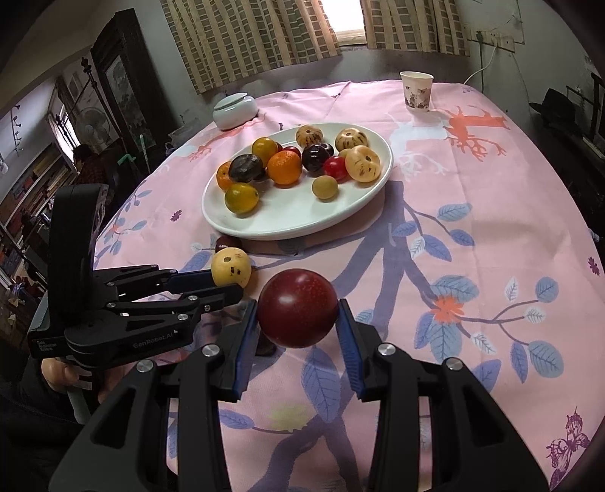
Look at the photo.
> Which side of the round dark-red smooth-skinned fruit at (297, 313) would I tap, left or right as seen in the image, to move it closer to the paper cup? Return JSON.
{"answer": "left"}
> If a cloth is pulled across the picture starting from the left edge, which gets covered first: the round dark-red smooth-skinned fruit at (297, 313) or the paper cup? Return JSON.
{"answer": "the round dark-red smooth-skinned fruit"}
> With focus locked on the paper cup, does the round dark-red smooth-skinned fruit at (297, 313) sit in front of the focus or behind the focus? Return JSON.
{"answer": "in front of the focus"}
